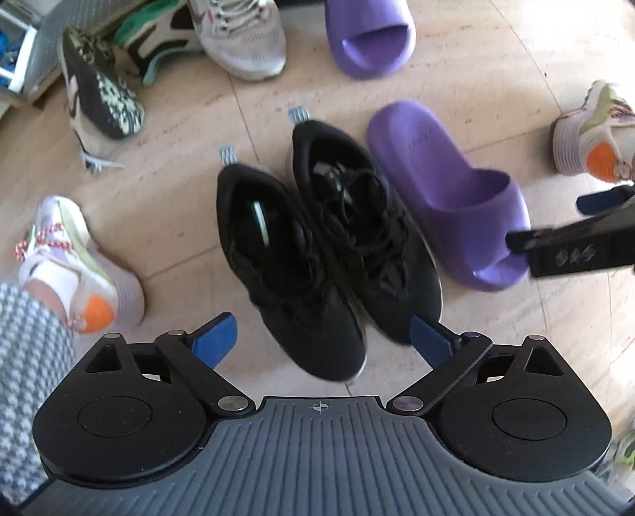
Q1. For this image, determine the depth of the spot at (571,177).
A) 30 cm
B) 125 cm
C) 61 cm
D) 15 cm
A1. A

Q2. Measure how far the spot at (528,312) and the spot at (522,459) are from each other.
A) 35 cm
B) 18 cm
C) 71 cm
D) 9 cm
A2. A

Q3. How much larger is the depth of the spot at (97,129) than that of the spot at (443,424)?
A) 5 cm
B) 21 cm
C) 10 cm
D) 42 cm
A3. B

Q4. Estimate the distance between the camera and the spot at (528,312).
A) 31 cm
B) 45 cm
A4. A

Q5. Say the depth of the spot at (489,99).
A) 30 cm
B) 53 cm
C) 17 cm
A5. A

Q6. Which is farther away in this picture, the spot at (511,132) or the spot at (522,459)?
A) the spot at (522,459)
B) the spot at (511,132)
A6. B

